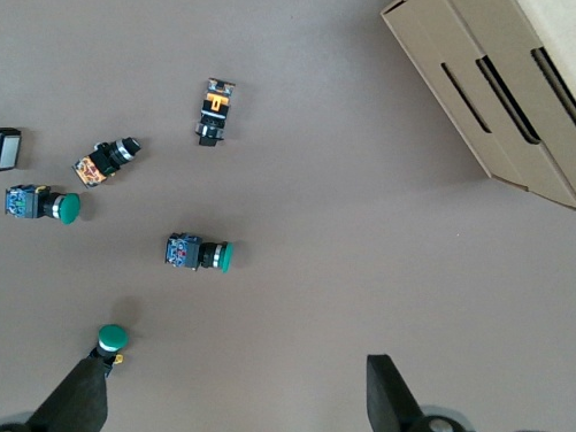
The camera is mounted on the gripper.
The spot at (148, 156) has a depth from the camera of 21 in.
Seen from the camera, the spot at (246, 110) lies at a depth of 21 in.
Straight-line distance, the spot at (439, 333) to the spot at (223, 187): 14 in.
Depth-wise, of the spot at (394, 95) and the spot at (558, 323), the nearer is the spot at (394, 95).
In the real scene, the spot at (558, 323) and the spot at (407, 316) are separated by 8 in, point to point.
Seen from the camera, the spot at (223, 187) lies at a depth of 22 in.
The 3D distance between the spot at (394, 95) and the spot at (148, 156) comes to 12 in.
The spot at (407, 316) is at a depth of 24 in.
